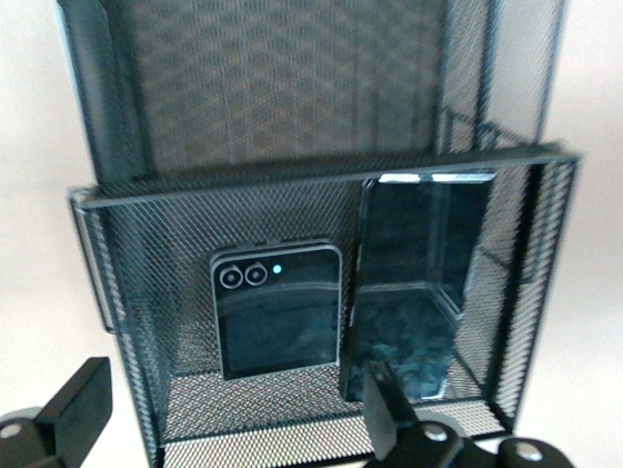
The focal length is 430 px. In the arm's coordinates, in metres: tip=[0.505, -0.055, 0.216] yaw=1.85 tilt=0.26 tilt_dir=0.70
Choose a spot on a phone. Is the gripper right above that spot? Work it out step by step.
Phone: pixel (275, 292)
Where the gripper would land: (233, 279)
Gap right in the picture ≈ 0.023 m
Gap up in the picture ≈ -0.011 m
Picture right, in the arm's axes = (cos(yaw), sin(yaw)) = (cos(1.85), sin(1.85)) = (-0.276, 0.961)
Picture up, in the arm's axes = (-sin(yaw), cos(yaw)) = (-0.961, -0.276)
Move = gap right × picture right + gap up × picture up = 0.023 × (-0.276, 0.961) + (-0.011) × (-0.961, -0.276) = (0.004, 0.025) m
Goal = tip + move = (0.505, -0.055) + (0.004, 0.025) = (0.509, -0.030) m
Distance to move = √(0.004² + 0.025²) = 0.025 m
Lined up (within 0.02 m)? 0.025 ≥ 0.02, so no
